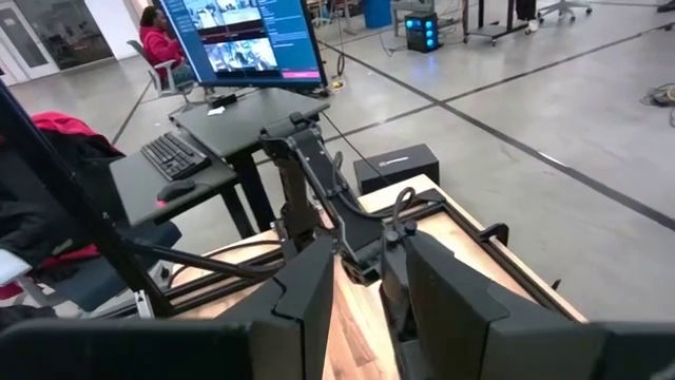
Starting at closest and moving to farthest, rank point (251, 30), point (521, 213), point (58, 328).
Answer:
point (58, 328) < point (251, 30) < point (521, 213)

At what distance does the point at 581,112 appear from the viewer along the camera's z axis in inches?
111.32

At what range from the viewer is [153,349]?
0.115 ft

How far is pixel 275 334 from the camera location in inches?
1.89

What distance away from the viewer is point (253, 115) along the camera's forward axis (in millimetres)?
1354

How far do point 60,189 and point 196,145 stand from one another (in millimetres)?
783

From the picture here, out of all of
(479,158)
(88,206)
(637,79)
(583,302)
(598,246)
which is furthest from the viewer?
(637,79)

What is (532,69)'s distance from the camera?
12.333 feet

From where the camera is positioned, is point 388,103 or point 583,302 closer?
point 583,302

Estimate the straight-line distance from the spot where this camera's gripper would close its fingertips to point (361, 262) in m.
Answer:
0.31

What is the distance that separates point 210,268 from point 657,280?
192.6 centimetres

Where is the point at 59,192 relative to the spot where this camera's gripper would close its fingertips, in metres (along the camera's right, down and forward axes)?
(-0.486, -0.015, 0.470)

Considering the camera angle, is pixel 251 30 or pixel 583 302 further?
pixel 583 302

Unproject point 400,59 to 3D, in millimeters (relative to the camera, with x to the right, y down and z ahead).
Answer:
(902, -1897, 4941)

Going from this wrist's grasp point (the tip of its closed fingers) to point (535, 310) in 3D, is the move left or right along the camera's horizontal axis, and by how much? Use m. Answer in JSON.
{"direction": "right", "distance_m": 0.025}

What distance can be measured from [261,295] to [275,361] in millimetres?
23

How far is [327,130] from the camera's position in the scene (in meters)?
3.52

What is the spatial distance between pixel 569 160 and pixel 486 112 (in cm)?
98.4

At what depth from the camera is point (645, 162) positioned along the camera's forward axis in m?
2.19

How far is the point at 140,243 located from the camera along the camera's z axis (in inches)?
26.93

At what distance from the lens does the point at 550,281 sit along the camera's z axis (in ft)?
5.41

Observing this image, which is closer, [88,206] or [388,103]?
[88,206]

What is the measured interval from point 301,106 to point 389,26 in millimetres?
5776

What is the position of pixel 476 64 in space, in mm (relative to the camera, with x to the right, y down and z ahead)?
(1698, -1544, 4180)

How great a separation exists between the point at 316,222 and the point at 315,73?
1.720ft

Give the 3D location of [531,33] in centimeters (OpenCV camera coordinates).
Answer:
(270.6, -220.6, 475.3)

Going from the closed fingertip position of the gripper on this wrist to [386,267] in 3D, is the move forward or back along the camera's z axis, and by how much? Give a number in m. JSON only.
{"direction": "forward", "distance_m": 0.239}
